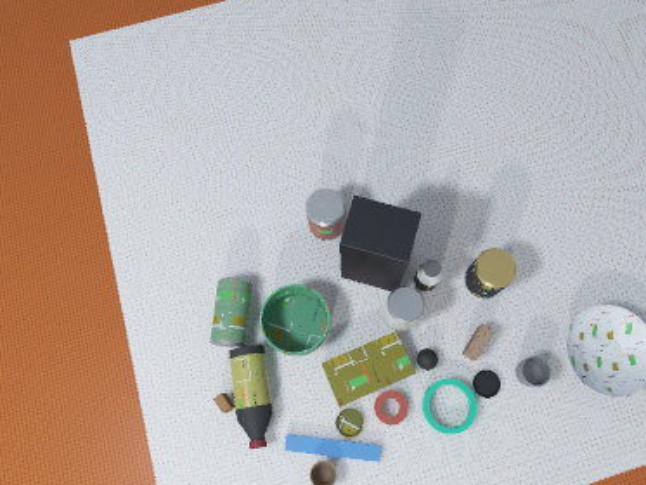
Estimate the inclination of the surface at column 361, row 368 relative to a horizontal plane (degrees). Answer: about 0 degrees
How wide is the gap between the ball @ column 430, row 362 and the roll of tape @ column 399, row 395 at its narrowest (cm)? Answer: about 5.9 centimetres
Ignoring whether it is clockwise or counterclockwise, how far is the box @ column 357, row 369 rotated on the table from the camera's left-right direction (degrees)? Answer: about 22 degrees
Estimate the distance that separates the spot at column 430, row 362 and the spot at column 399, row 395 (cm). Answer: about 8.3 centimetres
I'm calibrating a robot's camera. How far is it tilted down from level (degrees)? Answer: about 74 degrees
